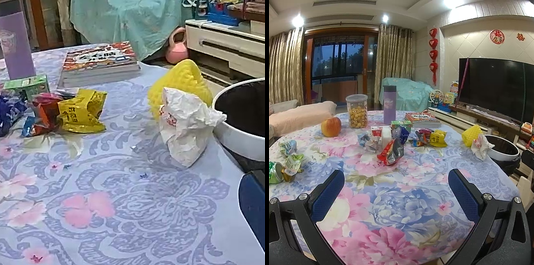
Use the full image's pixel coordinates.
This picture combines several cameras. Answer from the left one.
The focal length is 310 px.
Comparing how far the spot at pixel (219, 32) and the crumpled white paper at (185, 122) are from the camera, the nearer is the crumpled white paper at (185, 122).
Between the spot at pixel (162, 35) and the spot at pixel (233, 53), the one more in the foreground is the spot at pixel (233, 53).
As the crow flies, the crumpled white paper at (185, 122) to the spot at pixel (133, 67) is 12.6 inches.
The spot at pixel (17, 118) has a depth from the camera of 19.1 inches.
